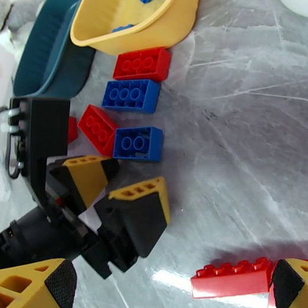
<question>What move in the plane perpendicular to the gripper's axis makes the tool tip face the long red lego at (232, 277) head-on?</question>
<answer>right 43 mm, down 74 mm</answer>
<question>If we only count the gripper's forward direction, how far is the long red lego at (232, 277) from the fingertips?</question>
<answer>~46 mm</answer>
